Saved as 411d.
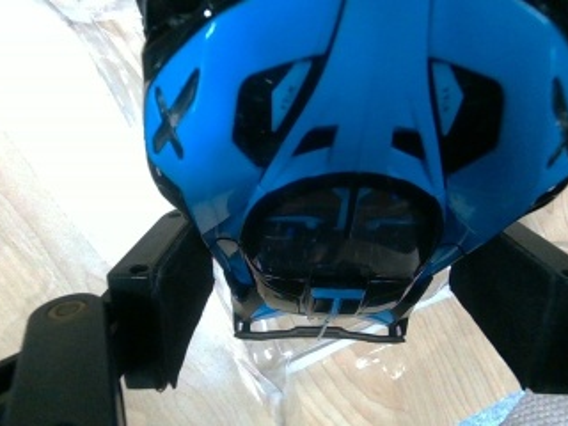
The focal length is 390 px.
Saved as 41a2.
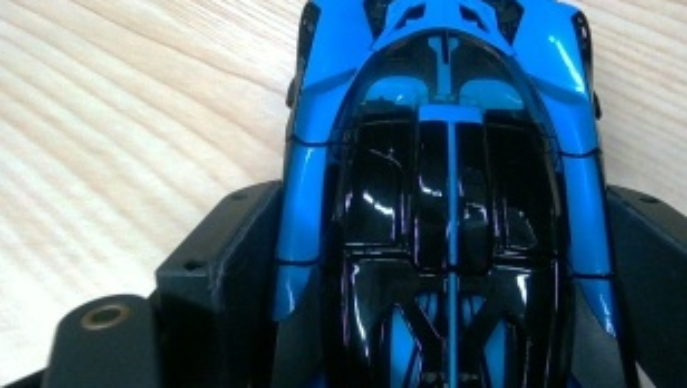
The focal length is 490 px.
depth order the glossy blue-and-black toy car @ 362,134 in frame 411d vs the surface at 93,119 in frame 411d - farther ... The surface at 93,119 in frame 411d.
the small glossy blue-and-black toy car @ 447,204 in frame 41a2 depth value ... 72mm.
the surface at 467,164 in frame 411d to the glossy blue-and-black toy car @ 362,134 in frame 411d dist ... 16mm.
